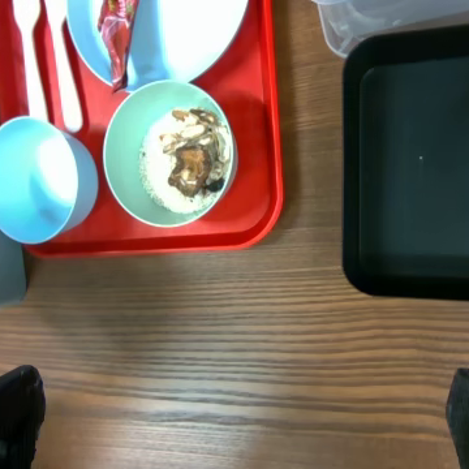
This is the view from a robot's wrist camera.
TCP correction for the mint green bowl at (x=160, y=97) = 74 millimetres left, 27 millimetres up
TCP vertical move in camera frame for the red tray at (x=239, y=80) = up
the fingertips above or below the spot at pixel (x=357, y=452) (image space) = above
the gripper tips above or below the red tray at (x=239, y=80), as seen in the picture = below
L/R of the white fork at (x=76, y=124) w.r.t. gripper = left
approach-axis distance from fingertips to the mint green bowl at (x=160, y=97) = 306 millimetres
